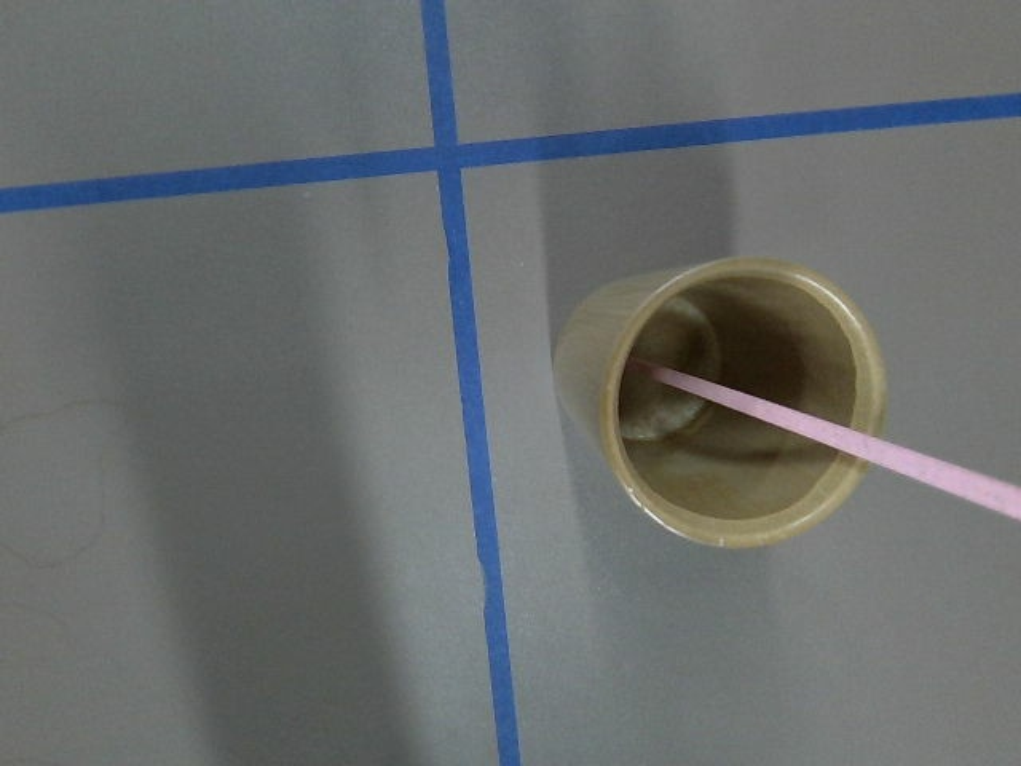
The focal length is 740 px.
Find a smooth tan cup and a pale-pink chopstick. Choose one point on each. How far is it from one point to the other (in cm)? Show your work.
Smooth tan cup: pixel (756, 326), depth: about 27.2 cm
Pale-pink chopstick: pixel (983, 490), depth: about 17.5 cm
Offset across the image: about 5.1 cm
Depth offset = 27.2 - 17.5 = 9.7 cm
Distance = sqrt(offset across the image^2 + depth offset^2) = sqrt(5.1^2 + 9.7^2) = 11.0 cm
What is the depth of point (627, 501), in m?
0.338
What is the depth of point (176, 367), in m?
0.321
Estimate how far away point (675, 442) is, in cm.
31.5
